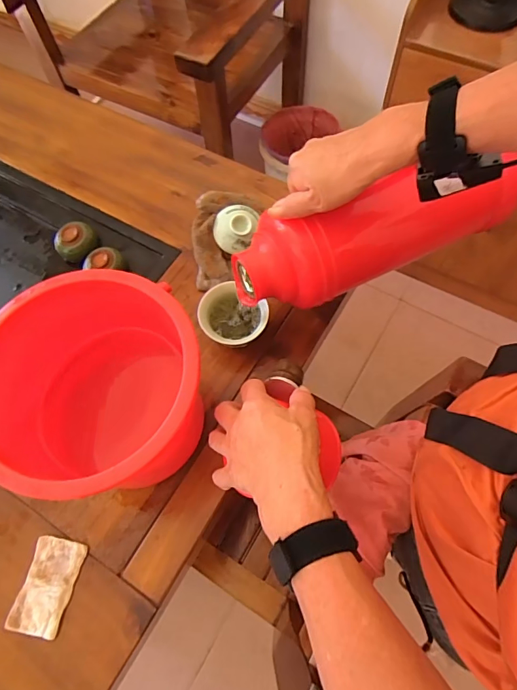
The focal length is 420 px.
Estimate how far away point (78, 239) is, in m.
0.642
